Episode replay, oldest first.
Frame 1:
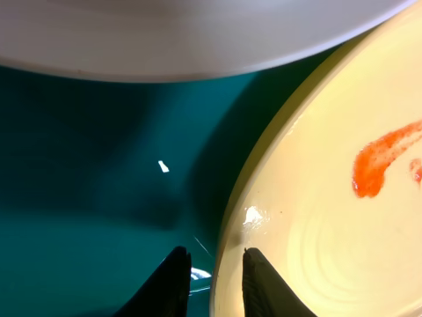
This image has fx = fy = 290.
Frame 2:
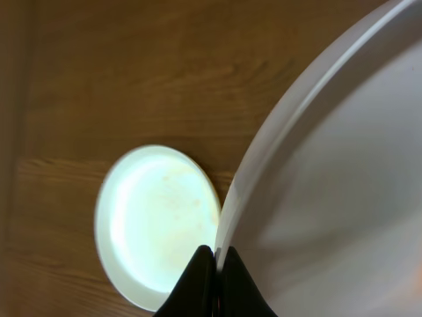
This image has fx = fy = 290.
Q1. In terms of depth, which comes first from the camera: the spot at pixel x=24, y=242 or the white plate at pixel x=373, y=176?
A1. the white plate at pixel x=373, y=176

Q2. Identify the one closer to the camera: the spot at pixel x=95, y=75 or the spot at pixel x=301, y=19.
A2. The spot at pixel x=301, y=19 is closest.

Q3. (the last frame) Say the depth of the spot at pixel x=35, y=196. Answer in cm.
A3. Roughly 51.7 centimeters.

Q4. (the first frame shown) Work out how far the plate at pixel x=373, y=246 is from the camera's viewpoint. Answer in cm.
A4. About 13.8 centimeters.

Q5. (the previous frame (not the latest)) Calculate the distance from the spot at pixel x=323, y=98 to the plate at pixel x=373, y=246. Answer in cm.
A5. The distance is about 9.0 centimeters.

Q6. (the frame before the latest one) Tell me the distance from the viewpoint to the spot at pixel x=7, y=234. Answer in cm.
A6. Roughly 9.0 centimeters.

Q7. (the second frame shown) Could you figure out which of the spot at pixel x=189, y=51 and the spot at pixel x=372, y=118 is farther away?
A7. Looks like the spot at pixel x=189, y=51.

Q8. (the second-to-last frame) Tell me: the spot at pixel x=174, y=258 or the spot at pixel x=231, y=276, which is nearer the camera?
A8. The spot at pixel x=174, y=258 is closest.

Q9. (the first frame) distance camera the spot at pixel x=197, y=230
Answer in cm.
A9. The depth is 10.8 centimeters.

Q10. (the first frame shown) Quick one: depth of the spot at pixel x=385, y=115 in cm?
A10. I'd estimate 10.3 centimeters.

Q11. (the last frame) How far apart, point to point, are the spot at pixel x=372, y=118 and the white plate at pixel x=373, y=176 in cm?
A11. Roughly 2.4 centimeters in a straight line.

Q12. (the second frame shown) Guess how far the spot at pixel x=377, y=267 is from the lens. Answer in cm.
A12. The depth is 13.2 centimeters.

